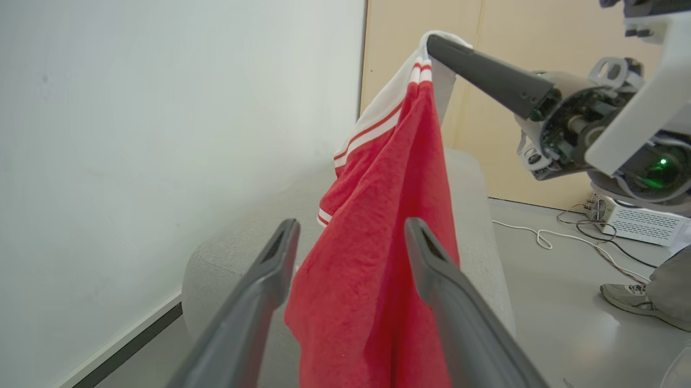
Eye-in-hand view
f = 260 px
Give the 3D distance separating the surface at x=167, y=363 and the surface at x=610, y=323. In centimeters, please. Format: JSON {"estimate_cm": 120.5}
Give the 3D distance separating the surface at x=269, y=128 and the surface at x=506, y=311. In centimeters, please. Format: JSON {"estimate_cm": 82.9}
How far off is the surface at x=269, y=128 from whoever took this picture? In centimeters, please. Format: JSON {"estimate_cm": 89.2}
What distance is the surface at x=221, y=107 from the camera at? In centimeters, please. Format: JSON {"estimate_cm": 69.7}
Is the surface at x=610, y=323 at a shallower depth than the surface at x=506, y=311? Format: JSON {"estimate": false}
